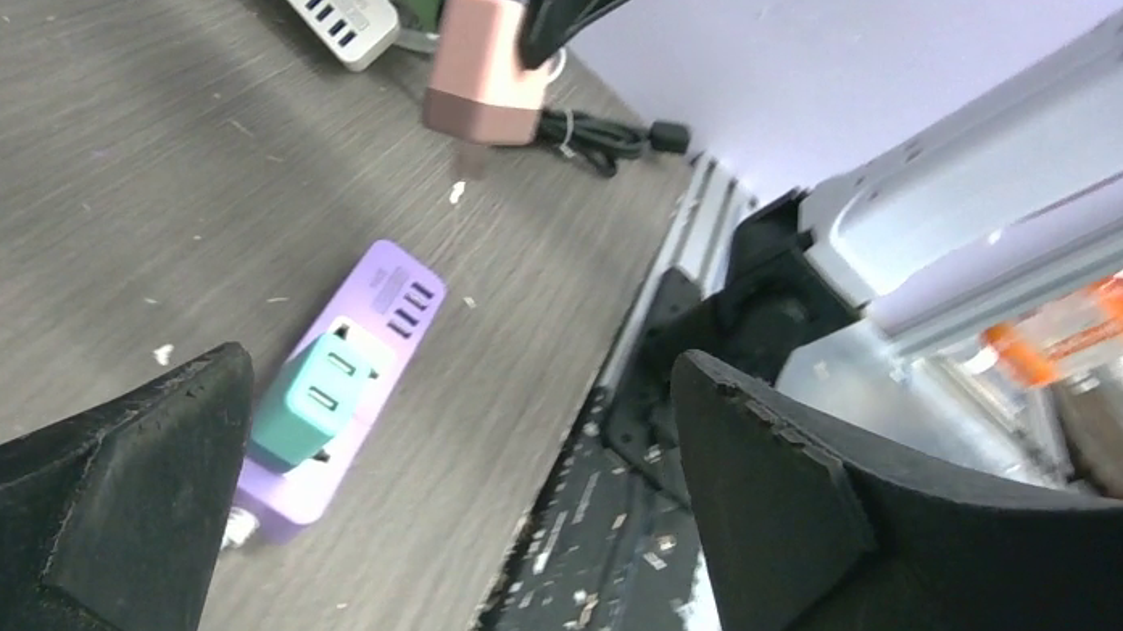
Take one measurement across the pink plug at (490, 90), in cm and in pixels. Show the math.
Actual size ≈ 4.4 cm
Edge pixels: (478, 143), (511, 0)
Size in pixels = sqrt((511 - 478)^2 + (143 - 0)^2) = 147 px
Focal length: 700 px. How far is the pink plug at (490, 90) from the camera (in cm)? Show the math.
Depth = focal length * actual size / size in pixels = 700 * 4.4 / 147 = 21.0 cm
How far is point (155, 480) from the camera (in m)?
0.104
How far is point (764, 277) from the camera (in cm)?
39.5
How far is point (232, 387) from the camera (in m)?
0.137
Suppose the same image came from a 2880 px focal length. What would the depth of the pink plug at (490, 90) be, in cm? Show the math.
Depth = focal length * actual size / size in pixels = 2880 * 4.4 / 147 = 86.2 cm
